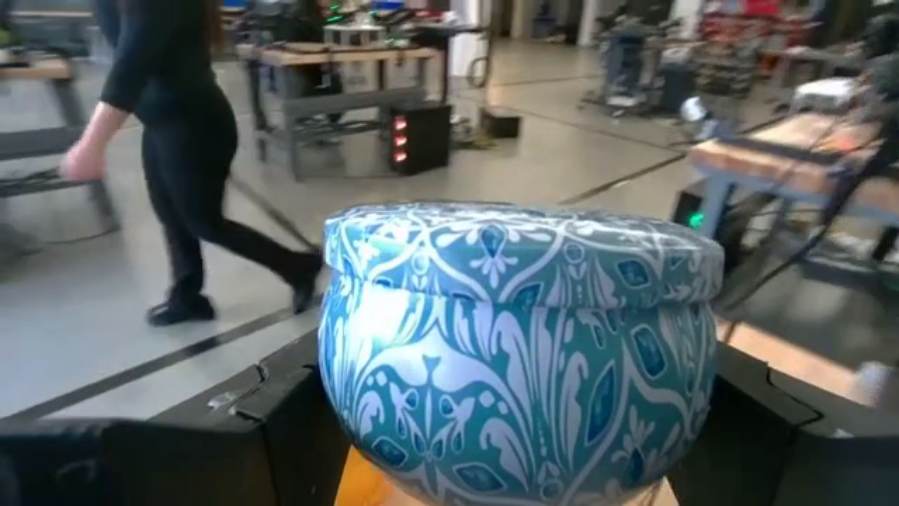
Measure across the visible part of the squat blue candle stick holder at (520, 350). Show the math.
Physical size ~ 6.1 cm
Opposite edges: (318, 354), (714, 354)
Size in pixels = 714 - 318 = 396 px
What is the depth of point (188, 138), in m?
1.316
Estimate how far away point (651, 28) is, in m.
4.541
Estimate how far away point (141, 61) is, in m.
1.134
